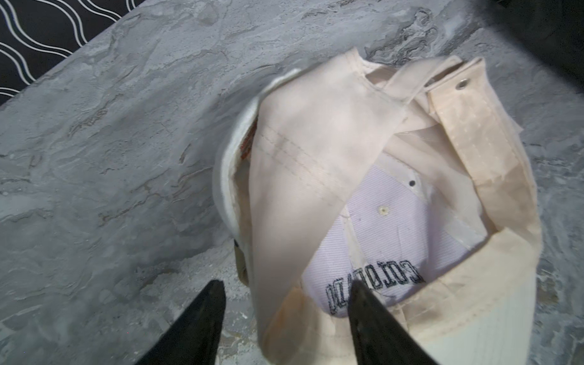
The estimated distance from the spot at (95, 153) to the strap located at (465, 131) is 37 centimeters.
In camera coordinates, the spot at (236, 354) has a depth of 19 centimeters.
Along the camera's viewing axis, the strap located at (465, 131) is 18 centimeters out.
Measured in 3D, the distance from the spot at (475, 115) to the spot at (144, 292) is 32 centimeters.
From the camera's viewpoint, the closer of the spot at (281, 47) and the spot at (260, 114) is the spot at (260, 114).
Comparing how far the spot at (144, 292) and the spot at (456, 105) are from the camera, the farther is the spot at (144, 292).
In the real scene, the spot at (456, 105) and the spot at (281, 47) are separated by 19 centimeters, point to point.
